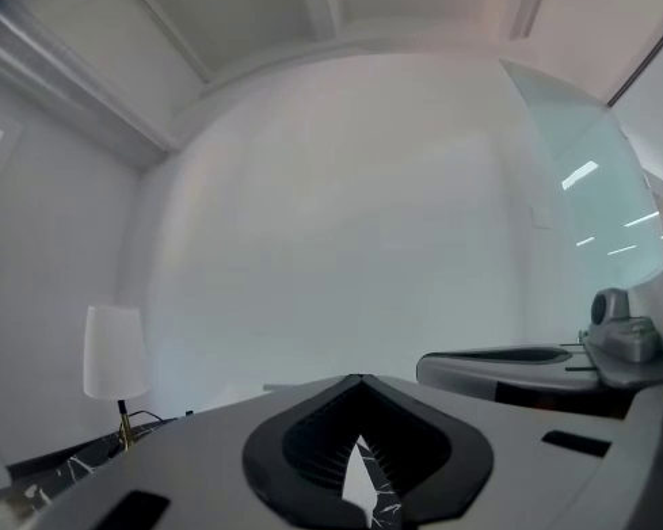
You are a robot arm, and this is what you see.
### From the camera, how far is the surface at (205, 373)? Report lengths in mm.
About 748 millimetres from the camera.

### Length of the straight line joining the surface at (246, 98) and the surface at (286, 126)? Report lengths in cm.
Straight line: 51.4 centimetres.

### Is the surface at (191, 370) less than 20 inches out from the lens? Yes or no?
No.

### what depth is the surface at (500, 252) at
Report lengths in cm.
That's 54.2 centimetres.

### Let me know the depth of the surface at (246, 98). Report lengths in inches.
Approximately 41.0 inches.

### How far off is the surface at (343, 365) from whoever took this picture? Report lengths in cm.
About 61.4 centimetres from the camera.

